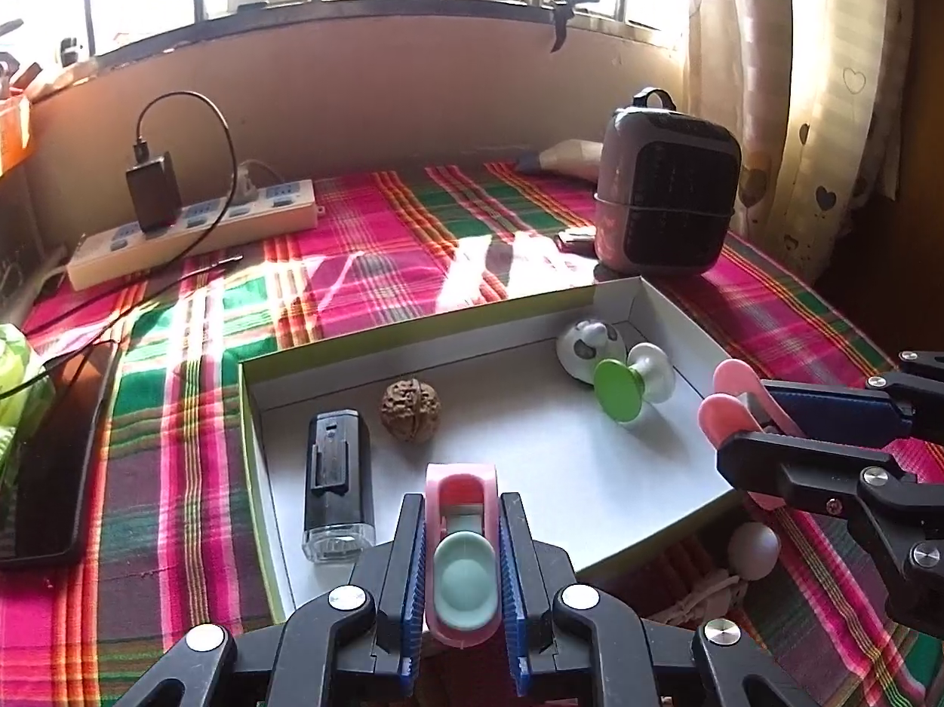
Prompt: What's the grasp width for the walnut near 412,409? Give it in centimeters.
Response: 3 cm

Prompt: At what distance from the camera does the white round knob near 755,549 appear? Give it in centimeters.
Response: 16 cm

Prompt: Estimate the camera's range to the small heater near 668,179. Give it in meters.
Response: 0.28 m

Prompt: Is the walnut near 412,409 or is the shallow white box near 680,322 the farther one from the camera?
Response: The shallow white box

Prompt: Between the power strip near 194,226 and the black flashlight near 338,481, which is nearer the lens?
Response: The black flashlight

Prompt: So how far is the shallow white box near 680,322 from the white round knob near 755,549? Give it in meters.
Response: 0.14 m

